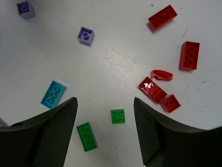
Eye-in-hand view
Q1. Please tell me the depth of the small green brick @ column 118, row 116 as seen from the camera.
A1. Approximately 31.8 cm.

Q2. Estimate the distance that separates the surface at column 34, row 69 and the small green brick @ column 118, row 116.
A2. Approximately 25.1 cm.

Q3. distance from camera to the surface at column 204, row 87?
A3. Approximately 32.9 cm.

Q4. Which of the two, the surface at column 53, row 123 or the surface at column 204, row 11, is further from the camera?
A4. The surface at column 204, row 11.

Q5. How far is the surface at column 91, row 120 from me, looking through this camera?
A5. Approximately 34.0 cm.

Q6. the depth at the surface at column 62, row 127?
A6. Approximately 10.5 cm.

